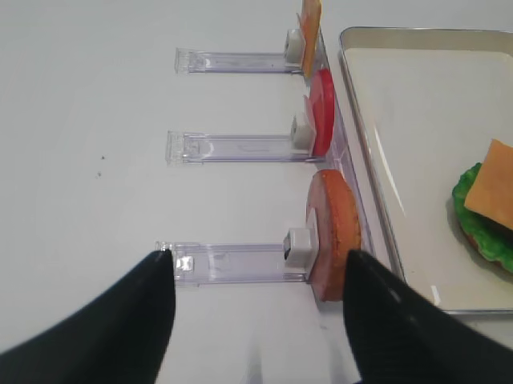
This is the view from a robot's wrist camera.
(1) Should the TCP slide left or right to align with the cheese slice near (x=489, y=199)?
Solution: The answer is right.
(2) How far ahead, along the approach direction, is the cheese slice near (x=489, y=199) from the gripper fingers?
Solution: Still 19.4 centimetres.
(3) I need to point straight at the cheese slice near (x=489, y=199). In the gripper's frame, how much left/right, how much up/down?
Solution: It's 19.3 centimetres right and 6.9 centimetres down.
